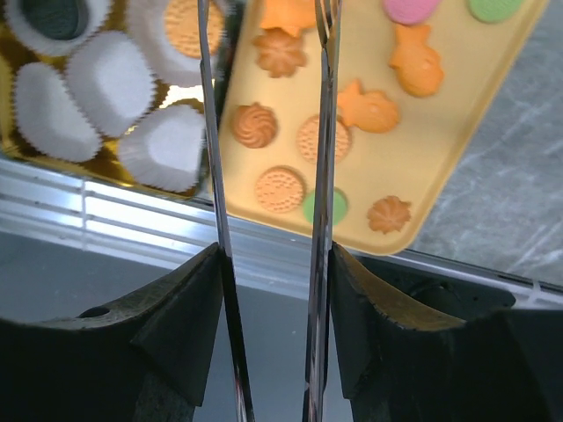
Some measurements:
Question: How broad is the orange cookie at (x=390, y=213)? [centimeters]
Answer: 4.4 centimeters.

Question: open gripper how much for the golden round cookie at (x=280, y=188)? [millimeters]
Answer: 49 millimeters.

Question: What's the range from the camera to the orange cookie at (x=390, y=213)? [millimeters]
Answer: 353 millimeters.

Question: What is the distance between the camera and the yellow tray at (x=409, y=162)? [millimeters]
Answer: 336 millimeters.

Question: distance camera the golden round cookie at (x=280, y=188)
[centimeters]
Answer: 34.1 centimeters.

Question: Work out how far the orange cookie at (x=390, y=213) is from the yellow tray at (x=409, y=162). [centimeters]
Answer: 5.5 centimeters.

